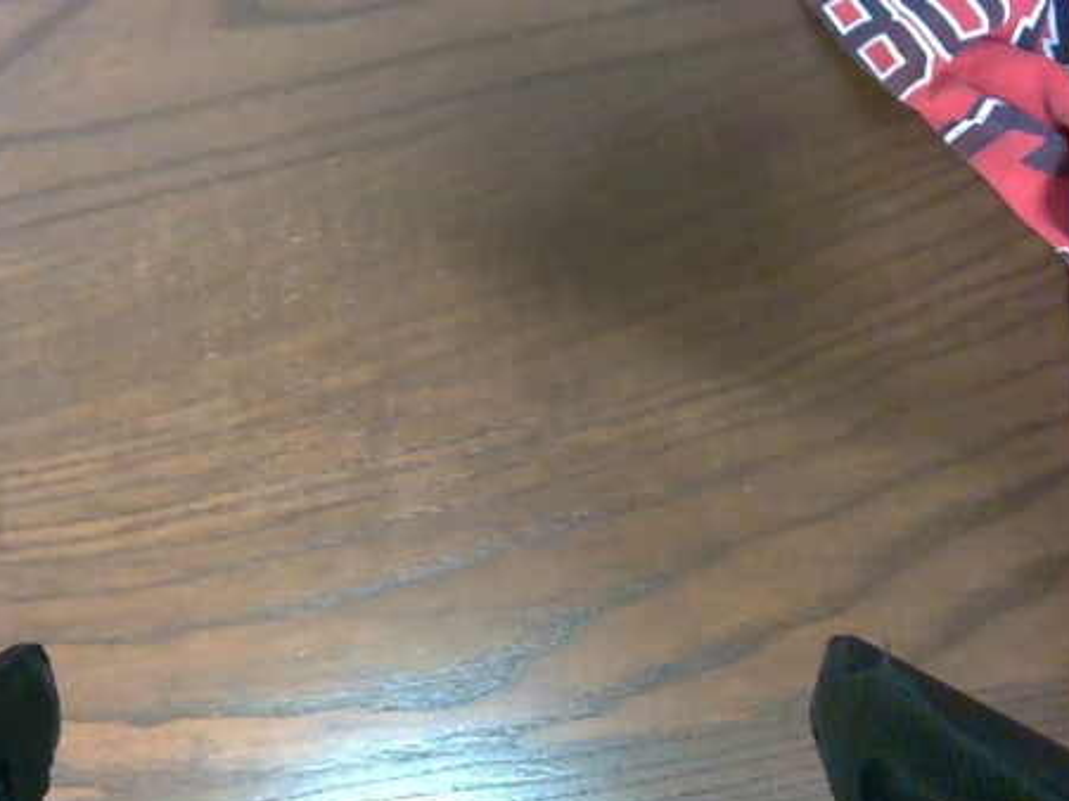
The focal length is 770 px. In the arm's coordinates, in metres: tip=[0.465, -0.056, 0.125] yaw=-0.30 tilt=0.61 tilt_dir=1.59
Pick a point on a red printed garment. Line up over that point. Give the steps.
Red printed garment: pixel (982, 60)
Going straight down, the gripper lands at: (529, 611)
Offset right in the picture: about 0.121 m
Offset up in the picture: about 0.143 m
Picture right, in the arm's axes = (cos(yaw), sin(yaw)) = (cos(-0.30), sin(-0.30)) = (0.955, -0.296)
Picture up, in the arm's axes = (-sin(yaw), cos(yaw)) = (0.296, 0.955)
Move = offset right * picture right + offset up * picture up = 0.121 * (0.955, -0.296) + 0.143 * (0.296, 0.955) = (0.158, 0.101) m
New position = tip + move = (0.465, -0.056) + (0.158, 0.101) = (0.623, 0.045) m
Length of the move = sqrt(0.158^2 + 0.101^2) = 0.188 m
Lined up already (within 0.02 m)? 0.188 >= 0.02, so no
